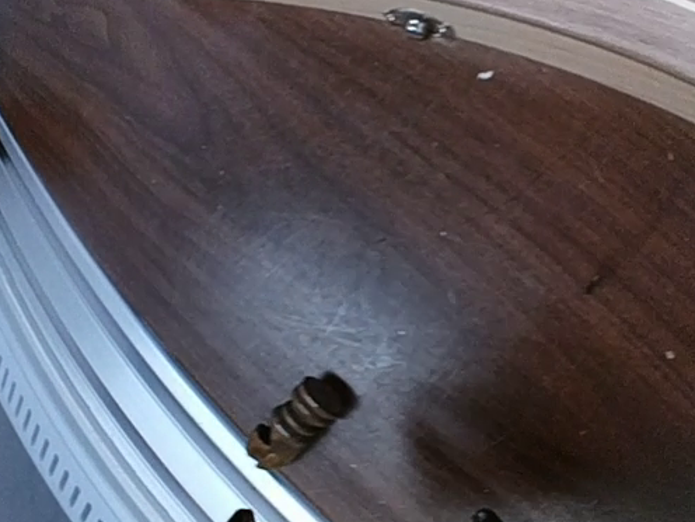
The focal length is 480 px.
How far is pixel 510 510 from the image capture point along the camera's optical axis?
0.13 metres

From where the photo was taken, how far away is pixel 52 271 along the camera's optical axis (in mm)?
218

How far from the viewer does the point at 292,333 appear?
0.16 metres

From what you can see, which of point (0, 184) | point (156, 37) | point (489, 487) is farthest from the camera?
point (0, 184)

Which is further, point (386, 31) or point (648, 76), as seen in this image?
point (386, 31)

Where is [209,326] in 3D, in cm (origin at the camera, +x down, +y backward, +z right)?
(2.5, -17.7, -5.3)

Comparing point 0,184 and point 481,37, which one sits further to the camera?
point 0,184

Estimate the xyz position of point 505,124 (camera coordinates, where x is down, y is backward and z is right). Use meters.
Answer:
(-0.044, -0.142, 0.050)

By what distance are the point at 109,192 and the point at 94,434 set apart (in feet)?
0.38

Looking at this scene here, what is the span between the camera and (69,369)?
206 millimetres

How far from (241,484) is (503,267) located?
125 millimetres

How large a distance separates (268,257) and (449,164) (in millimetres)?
71

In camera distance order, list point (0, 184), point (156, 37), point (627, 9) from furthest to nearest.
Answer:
point (0, 184) > point (156, 37) > point (627, 9)

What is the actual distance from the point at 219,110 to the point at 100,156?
0.08 meters

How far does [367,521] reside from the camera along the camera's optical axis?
147mm

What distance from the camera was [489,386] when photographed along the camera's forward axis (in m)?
0.14

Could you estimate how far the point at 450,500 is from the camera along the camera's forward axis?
138mm

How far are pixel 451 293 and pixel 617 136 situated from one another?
73 mm

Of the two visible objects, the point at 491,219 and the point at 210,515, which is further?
the point at 210,515

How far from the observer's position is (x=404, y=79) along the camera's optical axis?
0.513 ft

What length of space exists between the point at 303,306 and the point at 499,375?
69 mm

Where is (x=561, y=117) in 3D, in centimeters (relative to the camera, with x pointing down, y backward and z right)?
(-4.6, -13.6, 6.7)

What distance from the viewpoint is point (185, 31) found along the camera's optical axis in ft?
0.65
